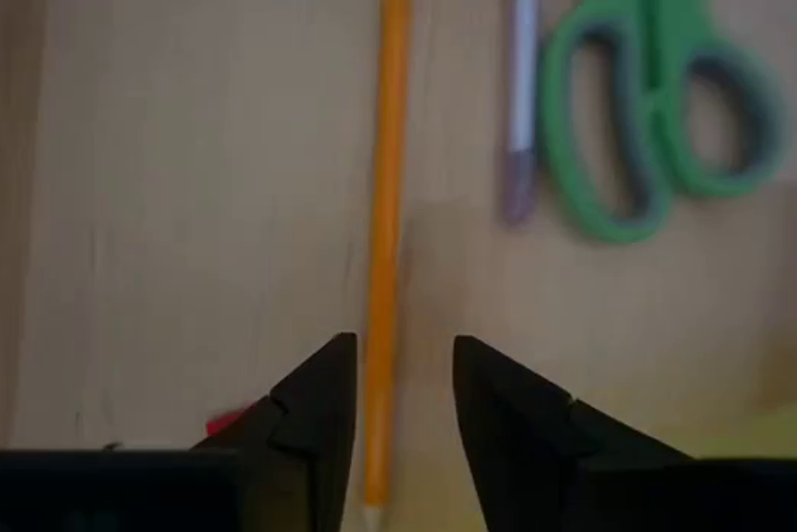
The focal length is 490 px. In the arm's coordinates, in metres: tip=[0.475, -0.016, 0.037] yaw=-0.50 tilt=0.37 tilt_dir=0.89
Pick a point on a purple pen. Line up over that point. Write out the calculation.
Purple pen: at (521, 111)
Going straight down, the gripper lands at: (391, 341)
Error right in the picture ≈ 0.042 m
Error up in the picture ≈ 0.074 m
Picture right, in the arm's axes = (cos(yaw), sin(yaw)) = (cos(-0.50), sin(-0.50)) = (0.878, -0.479)
Picture up, in the arm's axes = (-sin(yaw), cos(yaw)) = (0.479, 0.878)
Move = error right · picture right + error up · picture up = 0.042 · (0.878, -0.479) + 0.074 · (0.479, 0.878) = (0.072, 0.045) m
Target = tip + move = (0.475, -0.016) + (0.072, 0.045) = (0.547, 0.029) m
Distance to move = √(0.072² + 0.045²) = 0.085 m
Lined up already (within 0.02 m)? 0.085 ≥ 0.02, so no
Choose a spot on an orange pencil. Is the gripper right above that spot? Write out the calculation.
Orange pencil: at (385, 228)
Going straight down, the gripper lands at: (391, 341)
Error right in the picture ≈ -0.002 m
Error up in the picture ≈ 0.035 m
Picture right, in the arm's axes = (cos(yaw), sin(yaw)) = (cos(-0.50), sin(-0.50)) = (0.878, -0.479)
Picture up, in the arm's axes = (-sin(yaw), cos(yaw)) = (0.479, 0.878)
Move = error right · picture right + error up · picture up = -0.002 · (0.878, -0.479) + 0.035 · (0.479, 0.878) = (0.015, 0.032) m
Target = tip + move = (0.475, -0.016) + (0.015, 0.032) = (0.490, 0.016) m
Distance to move = √(0.015² + 0.032²) = 0.035 m
Lined up (within 0.02 m)? 0.035 ≥ 0.02, so no
